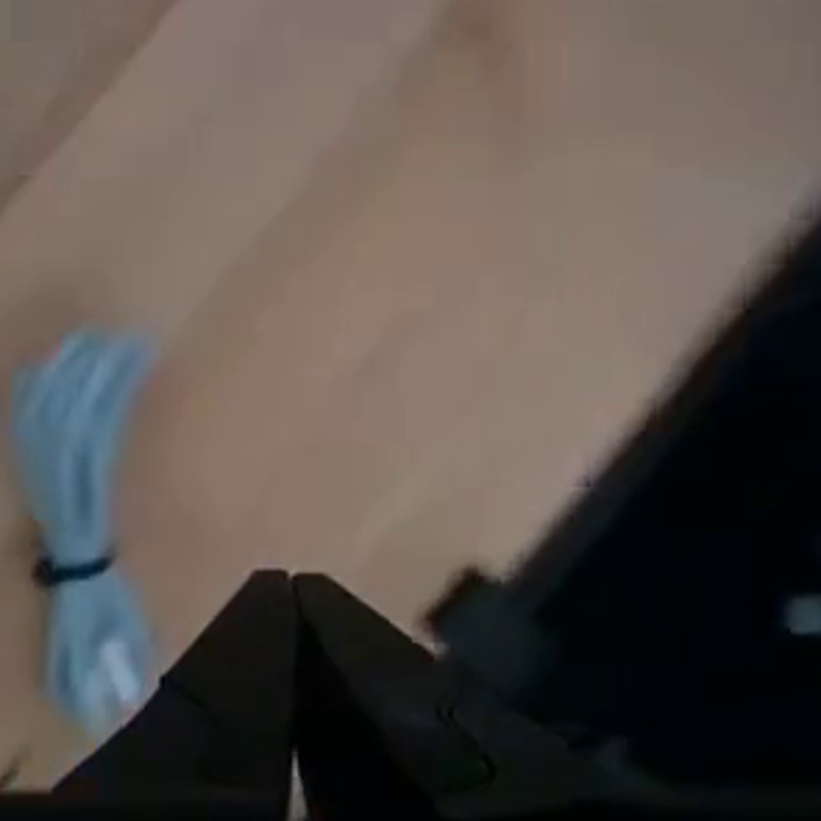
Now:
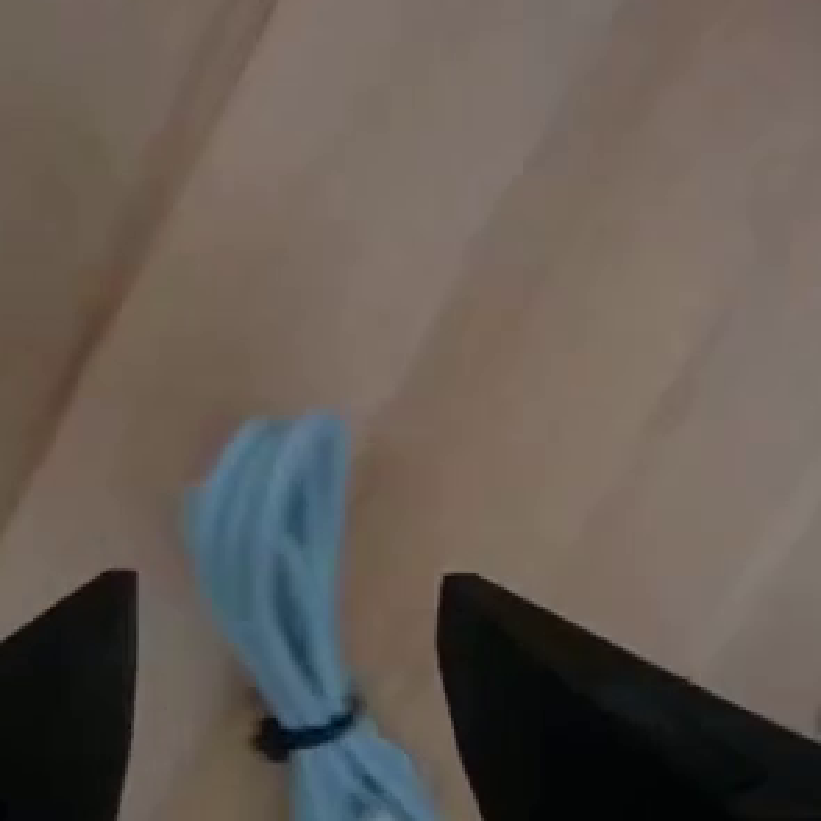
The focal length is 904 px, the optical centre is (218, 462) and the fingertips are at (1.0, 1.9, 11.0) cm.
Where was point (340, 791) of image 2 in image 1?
[88, 618]
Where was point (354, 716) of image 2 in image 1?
[108, 564]
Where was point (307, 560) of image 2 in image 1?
[100, 441]
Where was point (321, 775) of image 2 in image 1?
[76, 604]
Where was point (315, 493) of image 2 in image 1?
[112, 397]
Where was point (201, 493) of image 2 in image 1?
[32, 382]
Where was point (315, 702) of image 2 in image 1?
[88, 541]
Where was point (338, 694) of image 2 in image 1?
[100, 547]
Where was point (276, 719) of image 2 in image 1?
[51, 559]
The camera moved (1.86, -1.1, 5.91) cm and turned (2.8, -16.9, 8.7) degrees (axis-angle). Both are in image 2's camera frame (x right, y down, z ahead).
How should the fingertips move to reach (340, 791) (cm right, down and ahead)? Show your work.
Same point in image 1: (88, 618)
Lens distortion: small
Corrected for the turn = (88, 618) rotated by (-2.8, 16.9, -8.7) degrees = (385, 663)
Disparity in y = 663 - 791 = -128 px
Pixels from centre = 663 - 462 = 201 px
Depth = (focal length * move down - pixels from centre * move ahead) / disparity = (904 * (-1.1) - 201 * 5.91) / (-128) = (-994.4 - 1187.91) / (-128) = -2182.31 / (-128) = 17.0 cm
Right of the camera = (x - centre x) * depth / focal length = (340 - 218) * 17.0 / 904 = 2.3 cm
Down from the camera = (y - centre y) * depth / focal length = (791 - 462) * 17.0 / 904 = 6.2 cm
Offset = (right, down, depth) - fingertips = (2.3, 6.2, 17.0) - (1.0, 1.9, 11.0) = (1.3, 4.3, 6.0) cm
Is that point where the fingertips would close? no
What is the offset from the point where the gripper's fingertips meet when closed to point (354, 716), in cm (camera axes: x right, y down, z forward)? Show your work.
Same point in image 1: (108, 564)
Lens distortion: small
Corrected for the turn = (108, 564) rotated by (-2.8, 16.9, -8.7) degrees = (397, 606)
Disparity in y = 606 - 716 = -110 px
Pixels from centre = 606 - 462 = 144 px
Depth = (focal length * move down - pixels from centre * move ahead) / disparity = (904 * (-1.1) - 144 * 5.91) / (-110) = (-994.4 - 851.04) / (-110) = -1845.44 / (-110) = 16.8 cm
Right of the camera = (x - centre x) * depth / focal length = (354 - 218) * 16.8 / 904 = 2.5 cm
Down from the camera = (y - centre y) * depth / focal length = (716 - 462) * 16.8 / 904 = 4.7 cm
Offset = (right, down, depth) - fingertips = (2.5, 4.7, 16.8) - (1.0, 1.9, 11.0) = (1.5, 2.8, 5.8) cm
Is that point where the fingertips would close? no
